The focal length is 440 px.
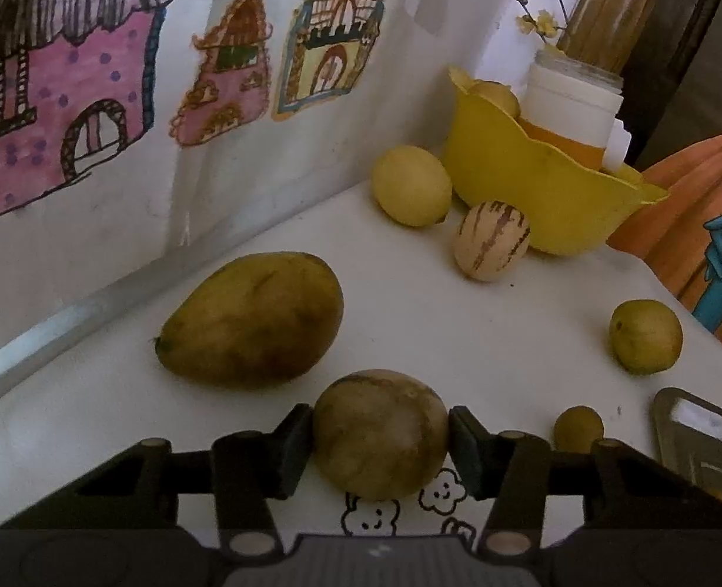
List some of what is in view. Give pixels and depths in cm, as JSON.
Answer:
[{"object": "mango", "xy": [252, 317], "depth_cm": 14.6}, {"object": "pale striped melon", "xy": [491, 247], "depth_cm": 26.6}, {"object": "yellow bowl", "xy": [541, 191], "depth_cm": 29.3}, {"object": "round brownish fruit", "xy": [380, 442], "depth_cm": 13.6}, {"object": "small round fruit", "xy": [579, 427], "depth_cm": 18.9}, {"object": "yellow lemon", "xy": [411, 185], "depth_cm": 28.9}]

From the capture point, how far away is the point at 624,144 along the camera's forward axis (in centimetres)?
34.3

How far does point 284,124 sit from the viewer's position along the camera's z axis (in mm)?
195

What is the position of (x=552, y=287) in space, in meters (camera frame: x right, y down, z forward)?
(0.153, -0.006, 0.324)

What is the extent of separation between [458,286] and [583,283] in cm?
14.8

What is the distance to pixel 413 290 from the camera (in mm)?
260

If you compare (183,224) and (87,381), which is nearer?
(87,381)

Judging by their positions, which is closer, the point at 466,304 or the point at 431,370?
the point at 431,370

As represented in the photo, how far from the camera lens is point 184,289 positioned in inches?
7.74

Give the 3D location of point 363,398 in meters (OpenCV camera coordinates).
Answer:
(0.001, 0.035, 0.142)

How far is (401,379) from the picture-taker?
148 mm

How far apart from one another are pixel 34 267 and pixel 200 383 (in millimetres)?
76

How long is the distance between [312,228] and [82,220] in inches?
6.38

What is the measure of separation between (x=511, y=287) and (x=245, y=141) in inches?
8.32

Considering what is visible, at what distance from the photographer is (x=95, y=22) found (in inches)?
3.36

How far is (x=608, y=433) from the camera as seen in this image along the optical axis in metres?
0.221

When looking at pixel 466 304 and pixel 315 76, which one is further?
pixel 466 304

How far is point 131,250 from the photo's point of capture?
14.7cm
